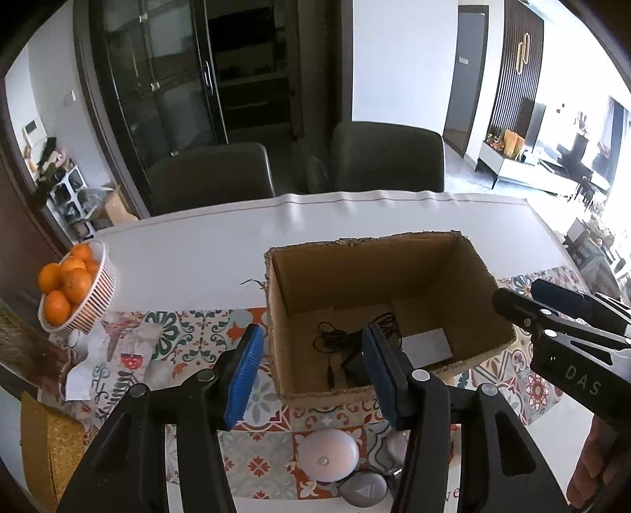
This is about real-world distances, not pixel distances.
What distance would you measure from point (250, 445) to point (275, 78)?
3.295 meters

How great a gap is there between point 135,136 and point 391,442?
1.886 m

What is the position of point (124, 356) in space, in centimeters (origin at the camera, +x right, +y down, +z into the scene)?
(-28.3, 13.3, 26.6)

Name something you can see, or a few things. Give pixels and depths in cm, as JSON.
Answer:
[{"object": "open cardboard box", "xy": [465, 261], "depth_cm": 25.6}]

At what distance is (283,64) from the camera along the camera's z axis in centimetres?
216.3

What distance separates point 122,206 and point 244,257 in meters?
1.574

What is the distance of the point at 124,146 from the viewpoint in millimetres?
1097

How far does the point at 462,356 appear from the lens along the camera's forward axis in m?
0.266

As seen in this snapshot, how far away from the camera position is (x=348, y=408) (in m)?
0.280

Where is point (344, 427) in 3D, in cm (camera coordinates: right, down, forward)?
(4.0, 20.5, 26.4)

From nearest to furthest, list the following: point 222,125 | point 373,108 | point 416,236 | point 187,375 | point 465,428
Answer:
point 465,428
point 416,236
point 187,375
point 373,108
point 222,125

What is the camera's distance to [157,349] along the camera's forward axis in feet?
1.091

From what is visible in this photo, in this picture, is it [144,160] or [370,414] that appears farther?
[144,160]

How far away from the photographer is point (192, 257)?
45.9cm

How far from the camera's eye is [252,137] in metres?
2.644

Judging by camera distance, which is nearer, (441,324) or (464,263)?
(464,263)

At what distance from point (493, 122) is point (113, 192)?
350.0cm

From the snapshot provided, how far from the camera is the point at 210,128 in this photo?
119.3cm
